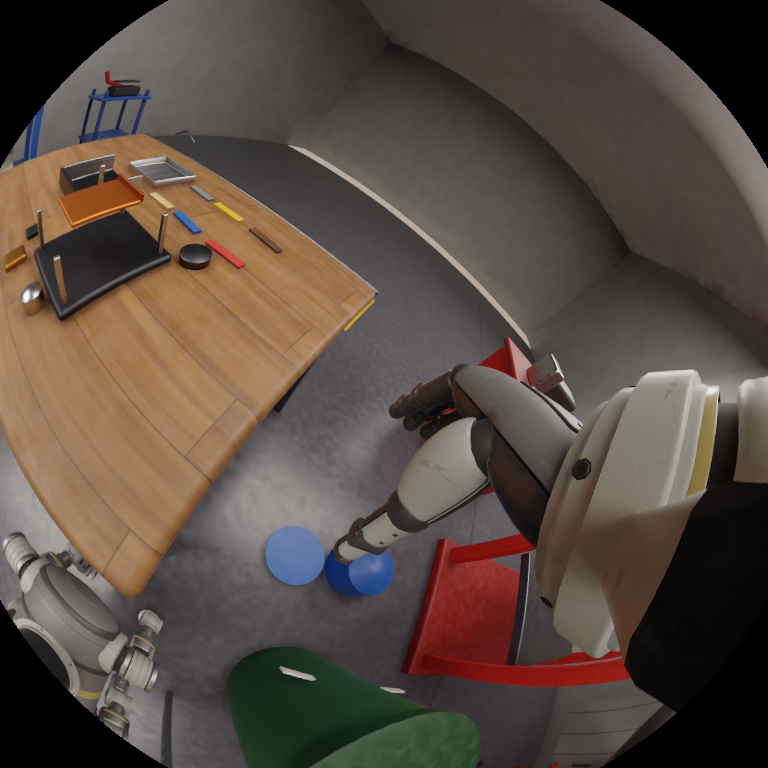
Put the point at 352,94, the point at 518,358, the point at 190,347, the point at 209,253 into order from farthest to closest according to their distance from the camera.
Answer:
the point at 352,94 > the point at 518,358 > the point at 209,253 > the point at 190,347

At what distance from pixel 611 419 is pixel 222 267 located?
665mm

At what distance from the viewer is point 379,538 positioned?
0.093 metres

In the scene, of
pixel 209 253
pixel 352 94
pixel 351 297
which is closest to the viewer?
pixel 209 253

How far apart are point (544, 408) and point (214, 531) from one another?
1217mm

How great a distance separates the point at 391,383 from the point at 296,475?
1.059 meters

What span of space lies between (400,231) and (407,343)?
366.2 cm

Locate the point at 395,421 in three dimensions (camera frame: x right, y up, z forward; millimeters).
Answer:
(80, -261, 1831)

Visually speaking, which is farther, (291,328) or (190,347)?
(291,328)

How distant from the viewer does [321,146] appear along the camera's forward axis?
17.750ft

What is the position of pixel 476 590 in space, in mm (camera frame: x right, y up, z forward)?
(608, -1357, 1301)

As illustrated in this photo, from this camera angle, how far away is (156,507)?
0.219m

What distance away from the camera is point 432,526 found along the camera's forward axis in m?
1.514

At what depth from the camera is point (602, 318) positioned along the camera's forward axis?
15.136ft

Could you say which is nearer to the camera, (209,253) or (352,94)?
(209,253)

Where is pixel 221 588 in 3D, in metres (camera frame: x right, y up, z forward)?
(-0.649, -0.816, 0.694)

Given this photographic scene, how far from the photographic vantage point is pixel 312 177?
3.964 m

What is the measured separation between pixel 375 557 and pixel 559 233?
7.909 metres

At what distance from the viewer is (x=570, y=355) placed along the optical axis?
16.524 ft

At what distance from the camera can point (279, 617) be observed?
75.0 centimetres

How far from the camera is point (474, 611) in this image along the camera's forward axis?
3.908 feet

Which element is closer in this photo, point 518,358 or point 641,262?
point 518,358

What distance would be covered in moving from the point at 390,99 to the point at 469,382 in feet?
28.202
